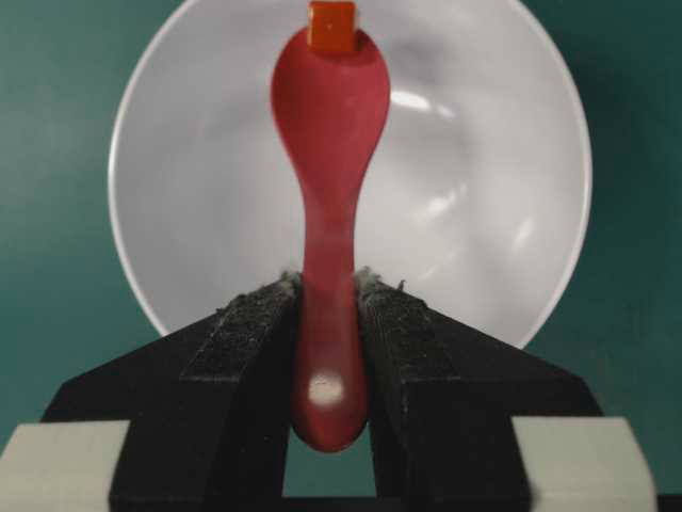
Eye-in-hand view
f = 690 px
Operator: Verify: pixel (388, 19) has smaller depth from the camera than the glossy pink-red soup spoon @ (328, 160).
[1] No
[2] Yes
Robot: [1]
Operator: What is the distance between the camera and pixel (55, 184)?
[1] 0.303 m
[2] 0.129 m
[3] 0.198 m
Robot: [1]
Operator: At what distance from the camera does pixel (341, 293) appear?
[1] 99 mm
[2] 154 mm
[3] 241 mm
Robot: [2]
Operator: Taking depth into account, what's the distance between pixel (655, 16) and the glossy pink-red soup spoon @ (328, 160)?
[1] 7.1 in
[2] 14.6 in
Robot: [1]
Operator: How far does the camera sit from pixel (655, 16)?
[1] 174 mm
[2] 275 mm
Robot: [2]
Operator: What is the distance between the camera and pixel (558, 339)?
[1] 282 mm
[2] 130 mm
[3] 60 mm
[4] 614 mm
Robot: [1]
